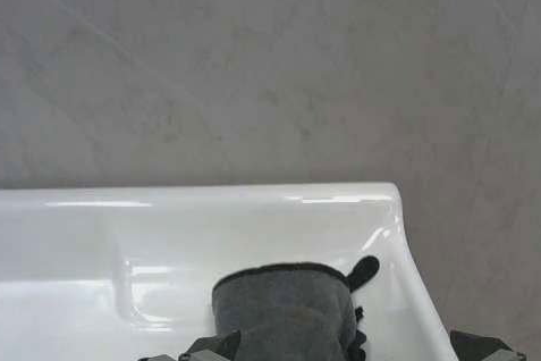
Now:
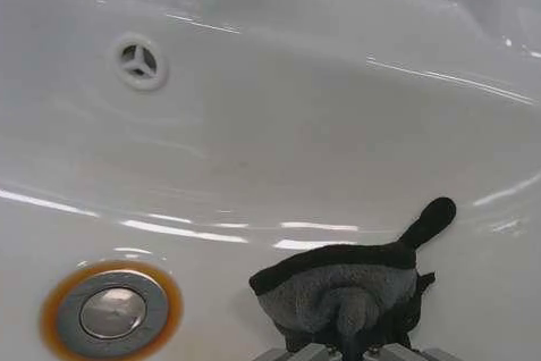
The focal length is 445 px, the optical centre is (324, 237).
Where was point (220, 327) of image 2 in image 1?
out of view
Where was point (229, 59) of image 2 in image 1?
out of view
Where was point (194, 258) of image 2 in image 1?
out of view
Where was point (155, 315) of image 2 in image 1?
out of view
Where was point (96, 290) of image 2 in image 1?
out of view
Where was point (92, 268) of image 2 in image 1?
out of view
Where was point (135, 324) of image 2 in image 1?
out of view
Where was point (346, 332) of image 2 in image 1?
moved
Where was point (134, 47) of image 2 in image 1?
out of view
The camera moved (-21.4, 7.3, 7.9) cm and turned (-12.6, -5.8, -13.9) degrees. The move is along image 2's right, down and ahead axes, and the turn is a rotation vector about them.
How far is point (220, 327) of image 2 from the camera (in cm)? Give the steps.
Same point in image 1: out of view, so can't triangulate
Depth ≈ 25.4 cm
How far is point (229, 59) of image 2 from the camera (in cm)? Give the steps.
Same point in image 1: out of view, so can't triangulate
Depth ≈ 23.0 cm
